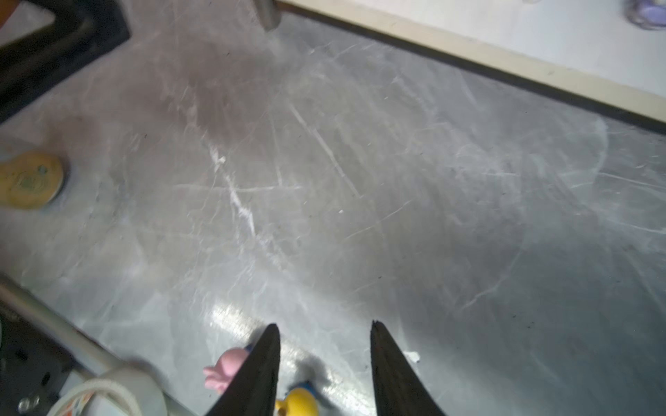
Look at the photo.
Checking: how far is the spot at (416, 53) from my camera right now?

~25.3 centimeters.

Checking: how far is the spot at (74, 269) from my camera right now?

~23.9 centimeters.

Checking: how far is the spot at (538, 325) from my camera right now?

~18.9 centimeters.

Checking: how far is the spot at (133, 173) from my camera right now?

~25.6 centimeters.

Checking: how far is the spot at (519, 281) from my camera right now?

~19.7 centimeters.

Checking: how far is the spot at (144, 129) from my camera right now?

~26.6 centimeters.

